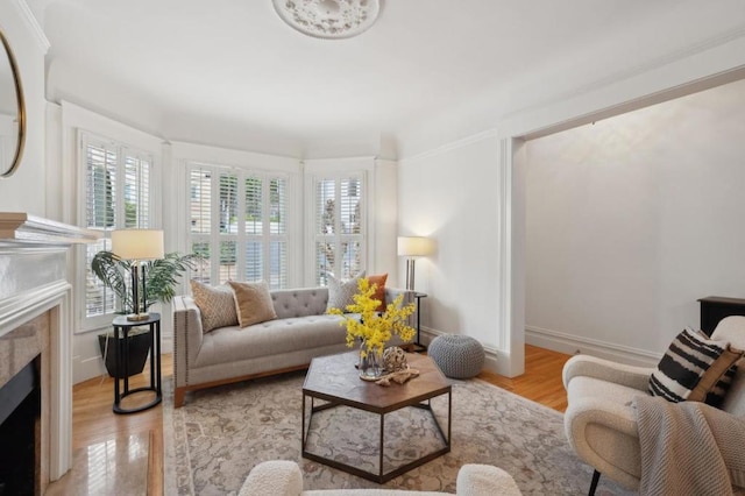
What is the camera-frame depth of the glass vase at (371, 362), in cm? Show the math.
Opposite edges: (365, 344), (365, 380)
True size parallel to the image plane ≈ 24.8 cm
Apparent size = 380 - 344 = 36 px
Focal length ≈ 350 px
Distance = focal length * true size / apparent size = 350 * 24.8 / 36 = 241.1 cm
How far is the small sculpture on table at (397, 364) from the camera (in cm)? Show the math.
Opposite edges: (375, 382), (419, 372)
True size parallel to the image plane ≈ 30.8 cm
Apparent size = sqrt((419 - 375)^2 + (382 - 372)^2) = 45 px
Distance = focal length * true size / apparent size = 350 * 30.8 / 45 = 239.6 cm
